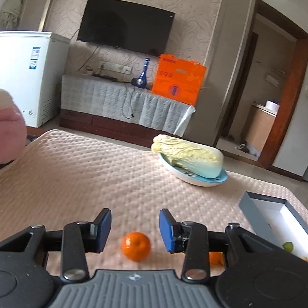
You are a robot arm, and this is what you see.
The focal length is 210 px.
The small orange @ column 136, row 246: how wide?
roughly 4.2 cm
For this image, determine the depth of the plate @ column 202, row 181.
roughly 48.4 cm
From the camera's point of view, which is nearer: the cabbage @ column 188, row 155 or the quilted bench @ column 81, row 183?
the quilted bench
